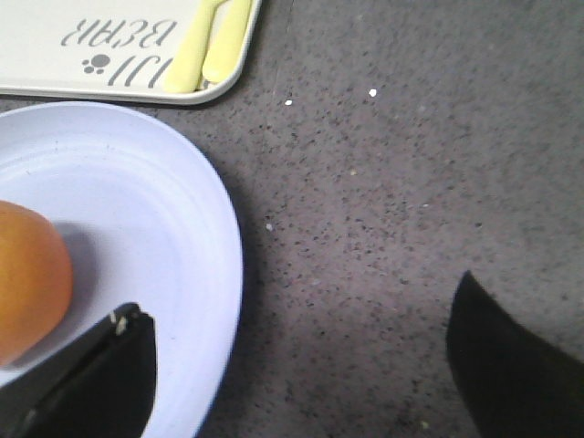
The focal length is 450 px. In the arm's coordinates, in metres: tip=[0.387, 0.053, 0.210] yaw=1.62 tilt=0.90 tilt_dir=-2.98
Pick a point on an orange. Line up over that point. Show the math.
Orange: pixel (35, 262)
Spot straight below the gripper: (332, 391)
Error right in the image ≈ -0.121 m
Error up in the image ≈ 0.050 m
Image right, in the arm's axes = (cos(yaw), sin(yaw)) = (cos(1.62), sin(1.62)) = (-0.049, 0.999)
Image up, in the arm's axes = (-sin(yaw), cos(yaw)) = (-0.999, -0.049)
Move = error right × image right + error up × image up = -0.121 × (-0.049, 0.999) + 0.050 × (-0.999, -0.049) = (-0.044, -0.123) m
Target = tip + move = (0.387, 0.053) + (-0.044, -0.123) = (0.343, -0.070) m
Distance to move = √((-0.044)² + (-0.123)²) = 0.131 m
Lined up already (within 0.02 m)? 0.131 ≥ 0.02, so no
